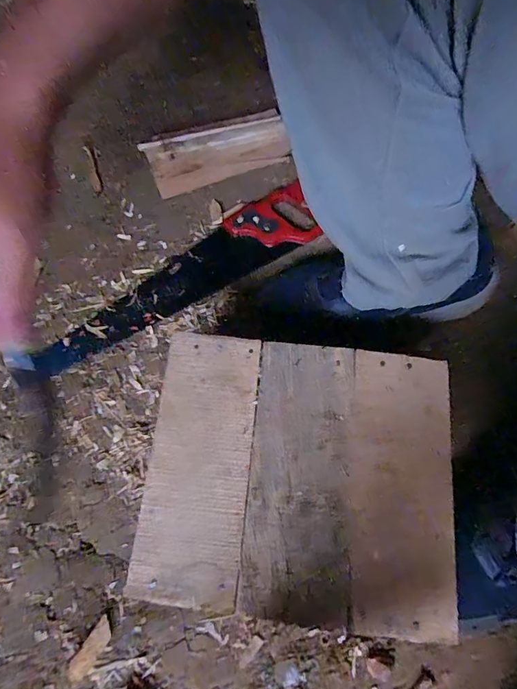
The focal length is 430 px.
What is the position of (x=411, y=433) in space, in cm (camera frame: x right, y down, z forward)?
(13.9, 8.0, 39.9)

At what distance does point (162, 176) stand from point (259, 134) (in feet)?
0.483

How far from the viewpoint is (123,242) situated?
1.922 ft

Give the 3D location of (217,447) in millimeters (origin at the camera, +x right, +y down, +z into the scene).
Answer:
(-37, 92, 394)

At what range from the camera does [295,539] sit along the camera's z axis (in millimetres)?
375

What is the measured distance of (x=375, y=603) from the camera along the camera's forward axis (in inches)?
14.48

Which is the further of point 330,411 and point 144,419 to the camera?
point 144,419

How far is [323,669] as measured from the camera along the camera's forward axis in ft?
1.456

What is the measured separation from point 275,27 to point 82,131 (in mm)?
510

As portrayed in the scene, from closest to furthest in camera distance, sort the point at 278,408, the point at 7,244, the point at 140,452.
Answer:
1. the point at 7,244
2. the point at 278,408
3. the point at 140,452

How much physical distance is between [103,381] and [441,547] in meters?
0.394

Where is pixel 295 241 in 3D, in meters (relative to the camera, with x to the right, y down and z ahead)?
(0.050, -0.142, 0.577)

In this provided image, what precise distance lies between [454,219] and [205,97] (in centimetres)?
45.5

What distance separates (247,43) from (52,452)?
59.5 centimetres

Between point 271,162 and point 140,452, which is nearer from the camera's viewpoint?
point 140,452

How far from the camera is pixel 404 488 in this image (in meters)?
0.388

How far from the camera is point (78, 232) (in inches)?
23.37

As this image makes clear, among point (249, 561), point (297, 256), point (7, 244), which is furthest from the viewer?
point (297, 256)

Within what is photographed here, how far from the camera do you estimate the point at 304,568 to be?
371 mm

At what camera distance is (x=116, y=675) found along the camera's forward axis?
16.86 inches

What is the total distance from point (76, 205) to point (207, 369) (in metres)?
0.374

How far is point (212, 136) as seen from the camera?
1.869 ft
